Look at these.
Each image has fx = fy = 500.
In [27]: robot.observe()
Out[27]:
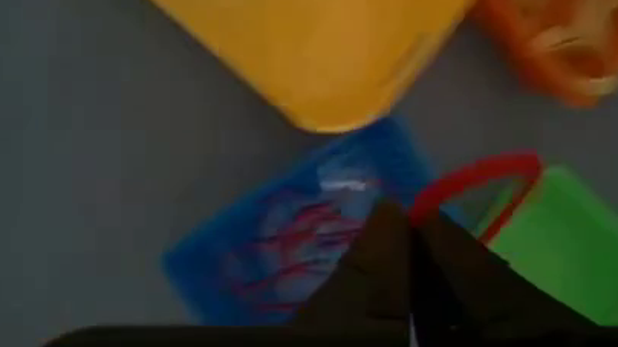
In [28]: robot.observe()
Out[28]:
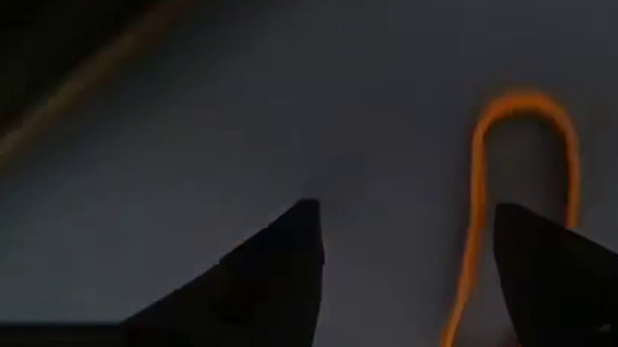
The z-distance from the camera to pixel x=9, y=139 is 12 cm.
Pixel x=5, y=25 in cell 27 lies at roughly 32 cm from the camera.
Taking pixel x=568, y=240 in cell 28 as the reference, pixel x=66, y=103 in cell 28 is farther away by 3 cm.
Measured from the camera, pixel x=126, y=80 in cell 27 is 33 cm away.
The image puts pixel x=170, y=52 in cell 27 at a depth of 33 cm.
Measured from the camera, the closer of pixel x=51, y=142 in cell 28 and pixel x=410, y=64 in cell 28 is pixel x=410, y=64 in cell 28.
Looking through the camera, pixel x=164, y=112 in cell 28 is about 11 cm away.
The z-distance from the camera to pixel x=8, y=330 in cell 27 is 33 cm.
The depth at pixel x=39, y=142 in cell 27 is 33 cm.
